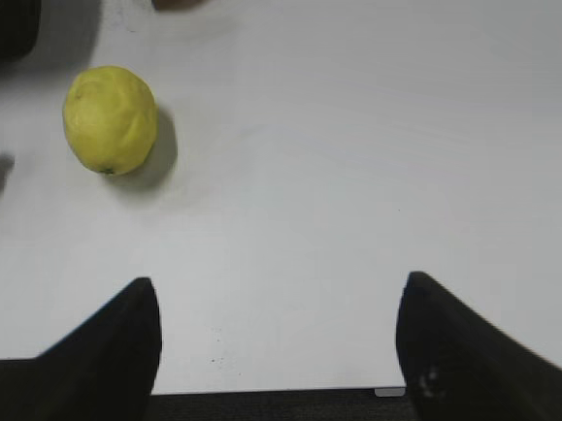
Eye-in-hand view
Say whether the yellow lemon is left of the gripper.

Yes

how far forward must the claw go to be level with the yellow lemon
Use mm. A rough figure will do.

227

